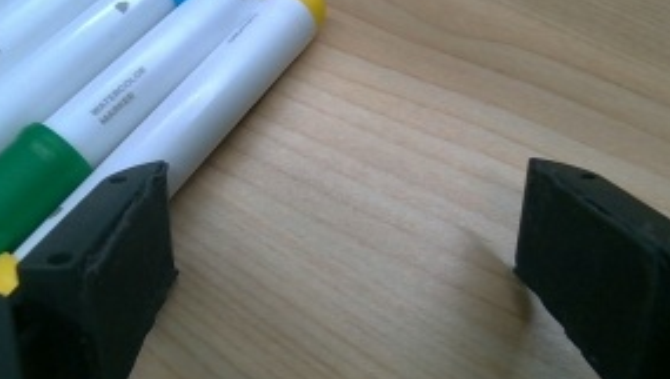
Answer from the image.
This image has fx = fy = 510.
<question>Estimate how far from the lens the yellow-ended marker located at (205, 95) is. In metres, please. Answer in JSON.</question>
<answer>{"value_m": 0.11}</answer>
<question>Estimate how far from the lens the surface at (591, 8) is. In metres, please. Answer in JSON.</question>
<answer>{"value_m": 0.15}</answer>
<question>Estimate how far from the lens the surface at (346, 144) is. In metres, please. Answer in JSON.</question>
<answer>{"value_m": 0.12}</answer>
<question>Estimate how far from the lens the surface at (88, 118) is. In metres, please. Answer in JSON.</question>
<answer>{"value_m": 0.10}</answer>
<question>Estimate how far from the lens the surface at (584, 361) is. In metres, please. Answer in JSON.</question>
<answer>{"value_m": 0.10}</answer>
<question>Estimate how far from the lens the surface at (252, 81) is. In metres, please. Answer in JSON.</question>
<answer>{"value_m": 0.11}</answer>
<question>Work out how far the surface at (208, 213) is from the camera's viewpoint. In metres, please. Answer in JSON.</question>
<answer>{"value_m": 0.11}</answer>
